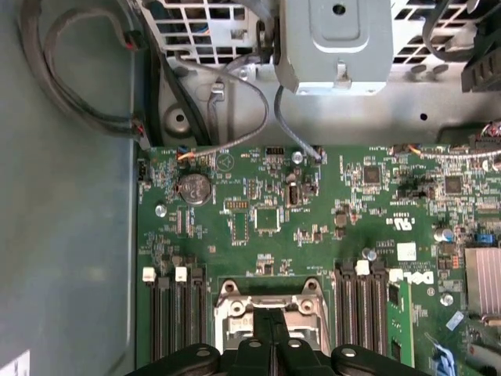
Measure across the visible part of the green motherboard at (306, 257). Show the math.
Actual span ≈ 22.6 cm
Edges: (137, 253), (464, 262)
Span in the image = √((464 − 137)² + (262 − 253)²) = 327 px
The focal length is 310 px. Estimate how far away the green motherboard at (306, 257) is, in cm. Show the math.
Distance = focal length × actual span ÷ span in the image = 310 × 22.6 ÷ 327 = 21.4 cm
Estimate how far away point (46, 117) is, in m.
0.120
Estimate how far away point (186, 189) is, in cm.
20.8
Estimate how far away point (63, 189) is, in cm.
13.1
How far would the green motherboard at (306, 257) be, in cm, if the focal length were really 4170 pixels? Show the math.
Distance = focal length × actual span ÷ span in the image = 4170 × 22.6 ÷ 327 = 288.2 cm
